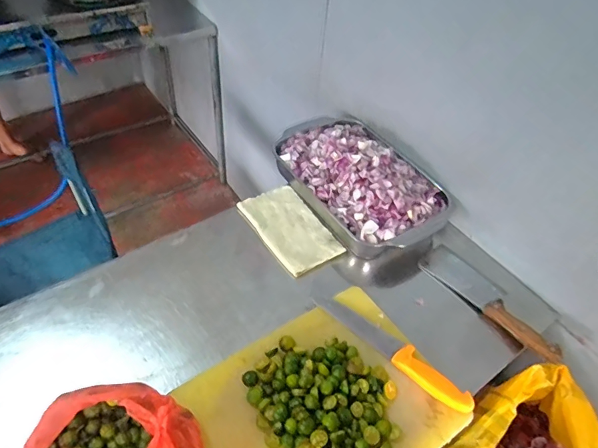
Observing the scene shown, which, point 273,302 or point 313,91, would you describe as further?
point 313,91

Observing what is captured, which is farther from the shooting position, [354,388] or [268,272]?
[268,272]

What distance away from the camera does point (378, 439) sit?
25.68 inches

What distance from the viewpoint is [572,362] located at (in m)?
0.89

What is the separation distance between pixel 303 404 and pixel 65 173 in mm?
987

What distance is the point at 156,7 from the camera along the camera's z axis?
72.22 inches

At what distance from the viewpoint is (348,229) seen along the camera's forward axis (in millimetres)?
886

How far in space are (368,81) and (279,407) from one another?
2.397 feet

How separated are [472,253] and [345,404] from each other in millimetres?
476

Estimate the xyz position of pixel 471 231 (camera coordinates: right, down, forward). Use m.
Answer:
(0.394, 0.018, 0.987)

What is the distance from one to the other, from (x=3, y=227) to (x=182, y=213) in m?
0.70

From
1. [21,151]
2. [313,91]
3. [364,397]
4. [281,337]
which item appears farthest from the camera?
[21,151]

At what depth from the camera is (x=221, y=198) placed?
205.9 centimetres

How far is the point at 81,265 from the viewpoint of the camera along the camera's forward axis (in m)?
1.41

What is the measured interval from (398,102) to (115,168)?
1.51 metres

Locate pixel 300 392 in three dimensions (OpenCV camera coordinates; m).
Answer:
(0.002, 0.267, 0.687)

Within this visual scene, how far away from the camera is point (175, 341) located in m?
0.77

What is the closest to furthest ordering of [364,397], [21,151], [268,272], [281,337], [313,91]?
[364,397]
[281,337]
[268,272]
[313,91]
[21,151]

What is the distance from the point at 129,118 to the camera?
8.807 ft

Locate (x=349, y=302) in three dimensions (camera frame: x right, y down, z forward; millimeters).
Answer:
(95, 147, 813)

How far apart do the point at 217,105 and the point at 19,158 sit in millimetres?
1108

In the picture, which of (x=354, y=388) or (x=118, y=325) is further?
(x=118, y=325)

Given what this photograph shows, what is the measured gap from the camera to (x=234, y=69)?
1.59m
